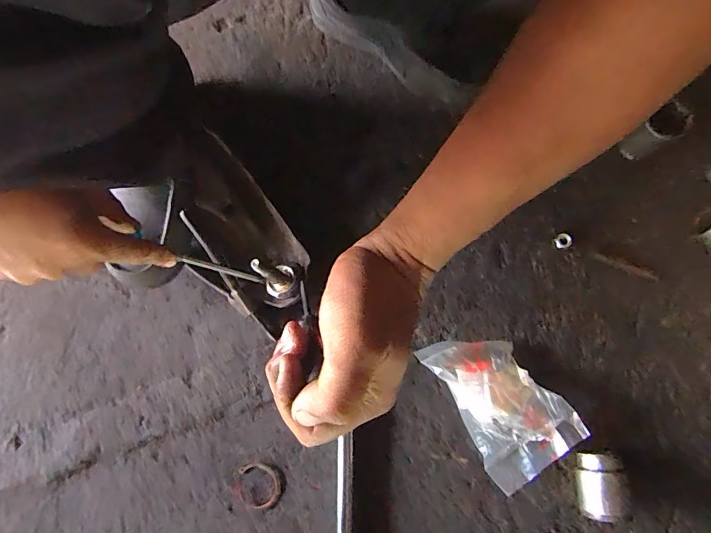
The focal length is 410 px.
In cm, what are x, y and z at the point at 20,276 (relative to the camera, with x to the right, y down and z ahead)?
(-23.8, 0.7, 29.4)

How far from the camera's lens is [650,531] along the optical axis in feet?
1.39

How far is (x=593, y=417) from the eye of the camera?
1.455ft

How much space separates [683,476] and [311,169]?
552 mm

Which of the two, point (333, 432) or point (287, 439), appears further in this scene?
point (287, 439)

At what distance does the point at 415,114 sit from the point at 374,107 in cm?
5.8

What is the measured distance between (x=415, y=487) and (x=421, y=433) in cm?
5.4

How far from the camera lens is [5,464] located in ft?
1.50

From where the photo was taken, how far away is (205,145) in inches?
19.97

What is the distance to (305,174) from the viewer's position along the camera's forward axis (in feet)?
1.84

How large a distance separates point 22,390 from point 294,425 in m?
0.43

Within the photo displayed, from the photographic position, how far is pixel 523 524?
431 millimetres

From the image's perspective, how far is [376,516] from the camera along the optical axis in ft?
1.42

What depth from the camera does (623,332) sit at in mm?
479

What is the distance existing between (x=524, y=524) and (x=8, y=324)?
63.0 centimetres

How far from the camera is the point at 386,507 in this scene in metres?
0.44

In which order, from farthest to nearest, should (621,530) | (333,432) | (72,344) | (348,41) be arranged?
(348,41)
(72,344)
(621,530)
(333,432)

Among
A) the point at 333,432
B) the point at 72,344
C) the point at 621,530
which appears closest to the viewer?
the point at 333,432

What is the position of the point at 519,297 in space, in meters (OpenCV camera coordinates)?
(0.194, 0.037, 0.490)

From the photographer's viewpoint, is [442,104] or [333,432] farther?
[442,104]

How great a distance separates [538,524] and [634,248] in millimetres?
330

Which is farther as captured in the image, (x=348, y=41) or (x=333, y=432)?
(x=348, y=41)

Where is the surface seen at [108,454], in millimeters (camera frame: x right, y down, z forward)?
(-274, 208, 459)
